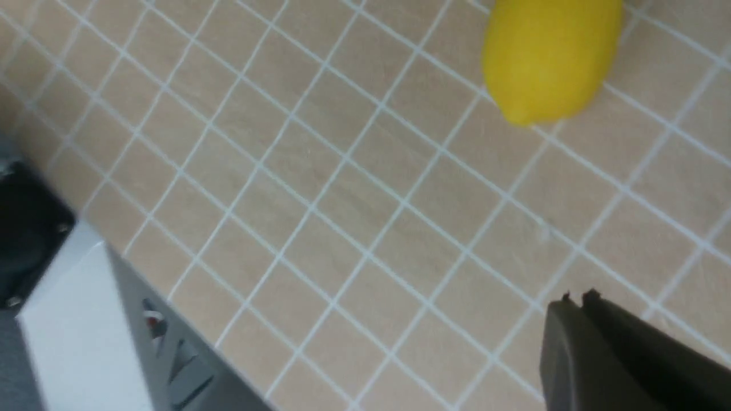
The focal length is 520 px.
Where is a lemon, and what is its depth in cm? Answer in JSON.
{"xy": [549, 57], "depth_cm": 25.2}
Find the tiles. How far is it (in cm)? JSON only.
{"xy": [342, 200], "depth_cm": 34.1}
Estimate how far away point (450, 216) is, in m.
0.320
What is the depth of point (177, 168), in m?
0.380
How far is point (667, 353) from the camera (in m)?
0.088
